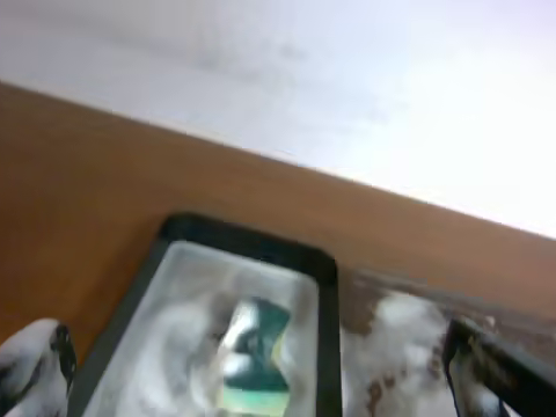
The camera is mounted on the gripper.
**Question:** am i right that the spot at 27,217 is further from camera than the spot at 386,101
Reply YES or NO.
**Answer:** NO

**Question:** am i right that the green sponge @ 260,346 is further from camera than the narrower tray @ 321,289
Reply YES or NO.
**Answer:** NO

**Question:** am i right that the spot at 226,313 is further from camera than the spot at 299,235
Reply YES or NO.
**Answer:** NO

**Question:** am i right that the spot at 130,285 is further from camera than the spot at 356,43
Reply YES or NO.
**Answer:** NO

**Question:** is the camera less than 7 inches away from the spot at 168,218
Reply YES or NO.
**Answer:** NO

